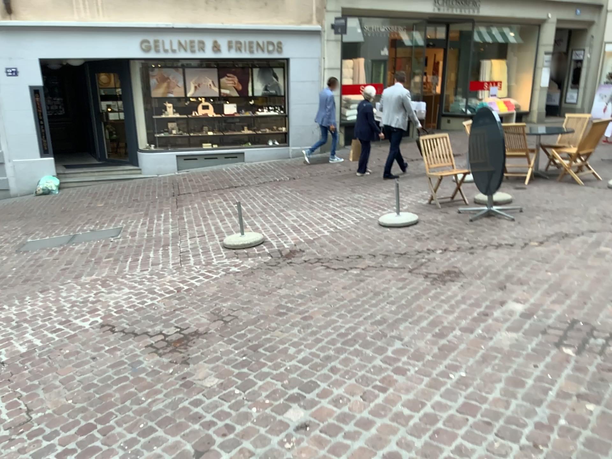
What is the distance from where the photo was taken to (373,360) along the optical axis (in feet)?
9.29

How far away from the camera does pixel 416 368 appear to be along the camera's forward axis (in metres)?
2.71

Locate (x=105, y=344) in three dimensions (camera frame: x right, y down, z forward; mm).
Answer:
(-1342, 785, 3449)

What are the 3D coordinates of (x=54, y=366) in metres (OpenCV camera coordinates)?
(-1.58, 0.87, 3.23)

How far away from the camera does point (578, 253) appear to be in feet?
13.9

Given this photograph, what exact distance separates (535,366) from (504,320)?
1.82 ft

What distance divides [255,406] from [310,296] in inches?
57.2

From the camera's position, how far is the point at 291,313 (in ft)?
11.9

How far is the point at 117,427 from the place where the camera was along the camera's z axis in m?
2.46

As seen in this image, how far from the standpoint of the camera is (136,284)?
464 centimetres

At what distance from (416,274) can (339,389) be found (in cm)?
175

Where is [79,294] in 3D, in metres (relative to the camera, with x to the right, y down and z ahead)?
(-2.02, 0.58, 4.57)

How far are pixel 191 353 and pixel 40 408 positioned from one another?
87 cm

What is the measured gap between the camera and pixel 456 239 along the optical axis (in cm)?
494

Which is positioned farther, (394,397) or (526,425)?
(394,397)

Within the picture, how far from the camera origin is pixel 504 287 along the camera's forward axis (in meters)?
3.68

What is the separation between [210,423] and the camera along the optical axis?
2.42m

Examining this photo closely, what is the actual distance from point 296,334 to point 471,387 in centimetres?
117

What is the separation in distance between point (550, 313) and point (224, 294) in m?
2.41
